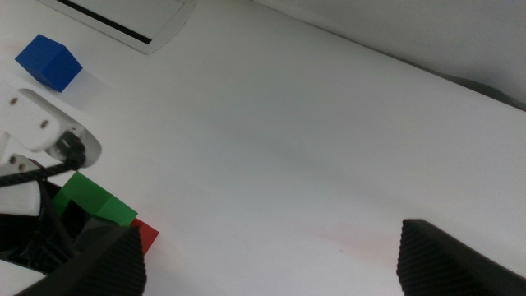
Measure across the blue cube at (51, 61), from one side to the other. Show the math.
Actual size ~ 6.0 cm
Edges: (35, 78), (65, 47)
Size in the image = sqrt((65 - 35)**2 + (78 - 47)**2) = 43 px
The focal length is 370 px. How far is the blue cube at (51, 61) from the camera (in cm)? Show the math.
Distance from the camera = focal length * actual size / size in the image = 370 * 6.0 / 43 = 51.6 cm
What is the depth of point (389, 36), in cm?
52.1
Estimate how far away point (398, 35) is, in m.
0.512
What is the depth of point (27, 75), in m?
0.546
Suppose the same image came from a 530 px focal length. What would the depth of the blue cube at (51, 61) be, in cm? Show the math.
Distance from the camera = focal length * actual size / size in the image = 530 * 6.0 / 43 = 74.0 cm
